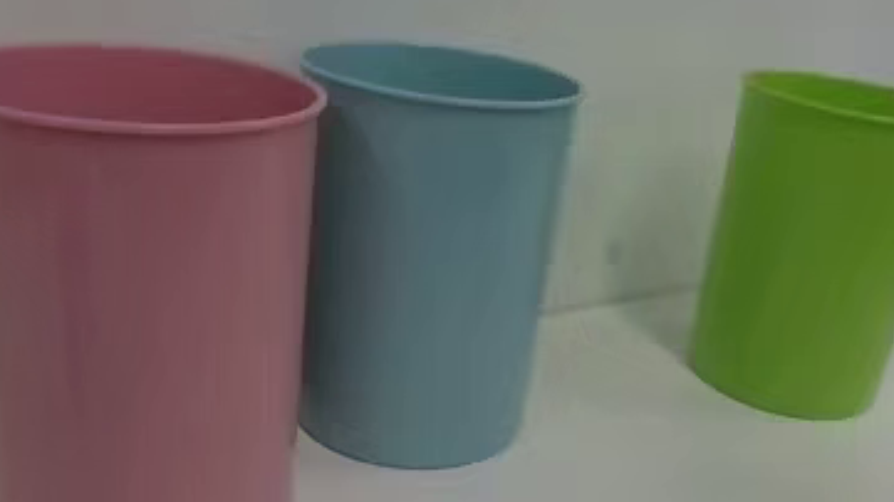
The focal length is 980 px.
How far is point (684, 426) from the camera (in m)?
0.673
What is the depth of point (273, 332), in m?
0.448
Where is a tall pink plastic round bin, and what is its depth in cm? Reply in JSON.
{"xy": [134, 275], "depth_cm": 38.7}
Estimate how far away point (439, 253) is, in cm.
51.2
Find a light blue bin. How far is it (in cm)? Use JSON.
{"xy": [437, 208], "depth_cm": 50.1}
